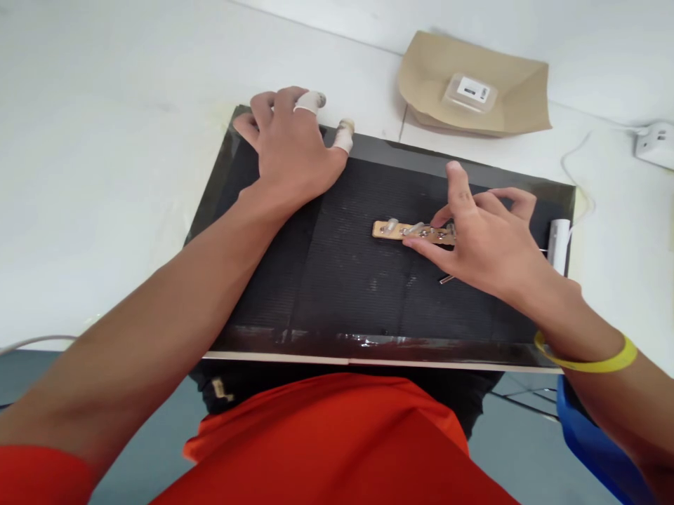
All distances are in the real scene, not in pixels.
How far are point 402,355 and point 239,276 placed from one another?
0.647ft

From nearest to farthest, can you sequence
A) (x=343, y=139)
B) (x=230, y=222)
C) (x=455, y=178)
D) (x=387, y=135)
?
(x=455, y=178) < (x=230, y=222) < (x=343, y=139) < (x=387, y=135)

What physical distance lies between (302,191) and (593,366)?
11.94 inches

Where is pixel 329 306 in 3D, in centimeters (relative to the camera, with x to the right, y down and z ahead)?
(-0.6, 7.4, 23.0)

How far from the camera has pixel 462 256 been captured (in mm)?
172

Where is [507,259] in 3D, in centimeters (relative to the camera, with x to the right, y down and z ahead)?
(13.1, 0.7, 14.9)

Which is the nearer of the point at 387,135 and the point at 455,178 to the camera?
the point at 455,178

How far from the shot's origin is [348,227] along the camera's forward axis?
239 millimetres

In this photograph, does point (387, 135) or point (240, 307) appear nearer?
point (240, 307)

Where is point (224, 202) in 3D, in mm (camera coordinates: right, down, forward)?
(-109, -66, 237)

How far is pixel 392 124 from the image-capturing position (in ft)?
0.84

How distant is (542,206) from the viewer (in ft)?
0.83

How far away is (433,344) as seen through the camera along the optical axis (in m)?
0.23

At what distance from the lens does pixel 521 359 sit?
0.23 meters

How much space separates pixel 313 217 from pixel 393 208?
9.1cm

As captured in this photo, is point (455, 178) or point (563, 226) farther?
point (563, 226)

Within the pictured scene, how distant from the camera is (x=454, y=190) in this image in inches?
6.51

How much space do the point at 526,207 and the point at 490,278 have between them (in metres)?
0.09

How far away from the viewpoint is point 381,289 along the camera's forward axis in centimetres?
23.4

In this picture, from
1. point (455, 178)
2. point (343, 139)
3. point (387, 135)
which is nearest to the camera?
point (455, 178)

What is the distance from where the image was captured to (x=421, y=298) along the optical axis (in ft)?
0.77

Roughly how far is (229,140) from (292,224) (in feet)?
0.44

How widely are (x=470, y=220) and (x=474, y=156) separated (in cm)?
17.3
